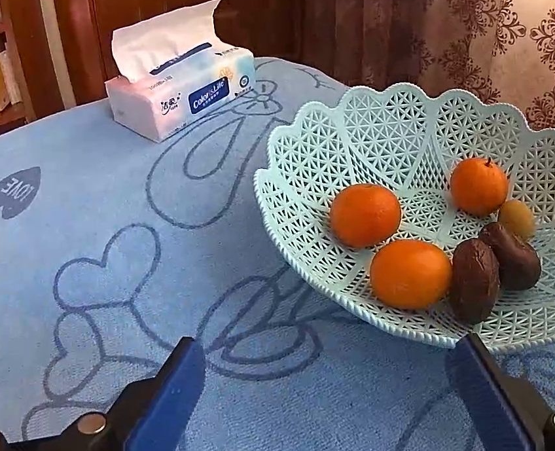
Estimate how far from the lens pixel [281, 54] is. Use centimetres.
126.7 centimetres

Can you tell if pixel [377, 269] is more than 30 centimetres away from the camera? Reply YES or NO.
NO

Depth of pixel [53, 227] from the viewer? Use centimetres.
27.0 centimetres

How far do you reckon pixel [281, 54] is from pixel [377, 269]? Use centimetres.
123.0 centimetres

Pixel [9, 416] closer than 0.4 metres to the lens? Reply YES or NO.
YES

